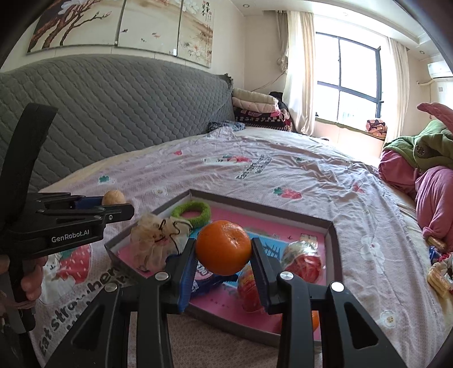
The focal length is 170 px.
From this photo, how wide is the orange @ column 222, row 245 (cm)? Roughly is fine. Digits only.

3

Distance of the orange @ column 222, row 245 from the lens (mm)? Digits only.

99

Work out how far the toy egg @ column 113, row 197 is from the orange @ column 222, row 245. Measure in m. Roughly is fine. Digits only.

0.14

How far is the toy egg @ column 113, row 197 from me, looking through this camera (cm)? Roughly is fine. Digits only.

17

